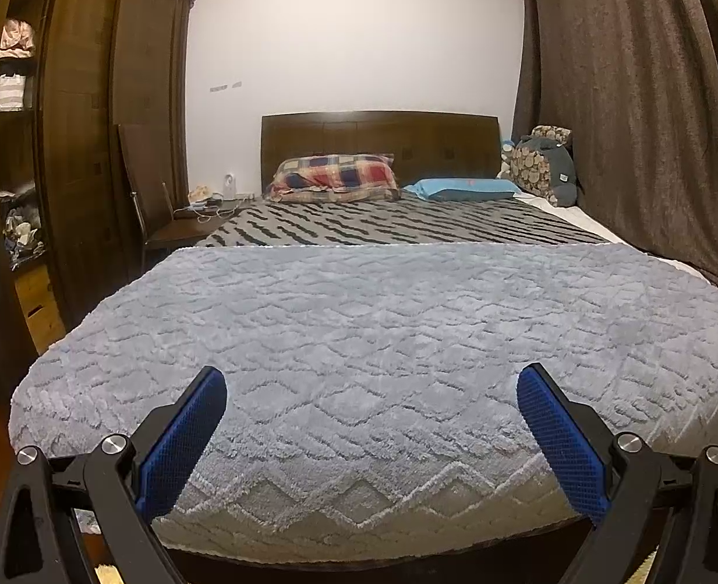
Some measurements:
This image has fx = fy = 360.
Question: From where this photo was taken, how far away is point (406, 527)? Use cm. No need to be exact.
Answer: Its depth is about 31 centimetres.

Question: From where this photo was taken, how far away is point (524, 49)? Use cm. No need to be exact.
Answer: Its depth is about 171 centimetres.

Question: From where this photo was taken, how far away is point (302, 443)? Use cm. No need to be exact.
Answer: Its depth is about 34 centimetres.

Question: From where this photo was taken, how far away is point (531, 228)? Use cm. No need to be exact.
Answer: Its depth is about 121 centimetres.

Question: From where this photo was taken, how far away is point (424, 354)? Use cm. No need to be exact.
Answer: Its depth is about 47 centimetres.

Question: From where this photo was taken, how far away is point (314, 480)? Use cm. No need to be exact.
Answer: Its depth is about 31 centimetres.

